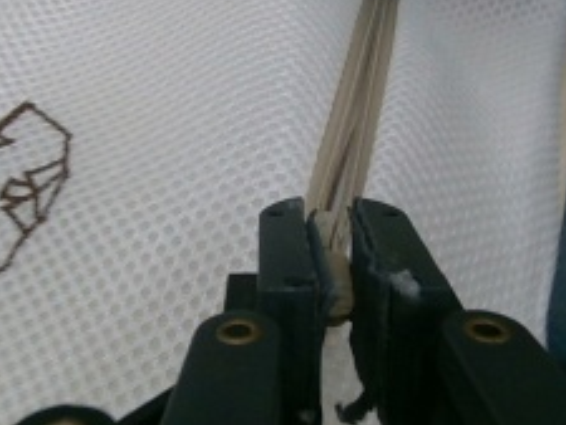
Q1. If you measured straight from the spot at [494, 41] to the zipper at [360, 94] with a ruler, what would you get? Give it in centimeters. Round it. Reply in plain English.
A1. Approximately 6 centimetres.

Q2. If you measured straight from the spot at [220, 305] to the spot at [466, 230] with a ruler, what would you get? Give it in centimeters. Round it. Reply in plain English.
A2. Approximately 7 centimetres.

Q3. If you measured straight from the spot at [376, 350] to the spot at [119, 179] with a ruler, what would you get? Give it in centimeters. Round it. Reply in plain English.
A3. Approximately 10 centimetres.

